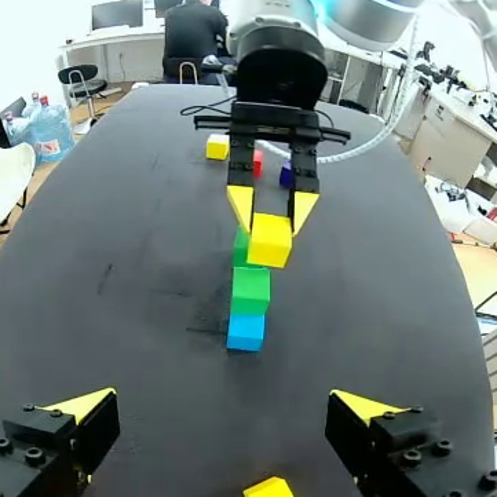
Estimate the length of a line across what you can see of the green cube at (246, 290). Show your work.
True span ≈ 2.9 cm
Edges: (233, 290), (269, 290)
Apparent span = 269 - 233 = 36 px
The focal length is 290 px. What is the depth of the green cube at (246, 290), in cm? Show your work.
Depth = focal length · true span / apparent span = 290 · 2.9 / 36 = 23.4 cm
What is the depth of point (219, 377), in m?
0.253
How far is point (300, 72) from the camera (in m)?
0.160
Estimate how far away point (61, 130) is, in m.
1.551
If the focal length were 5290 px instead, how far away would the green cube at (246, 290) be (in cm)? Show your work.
Depth = focal length · true span / apparent span = 5290 · 2.9 / 36 = 426.1 cm
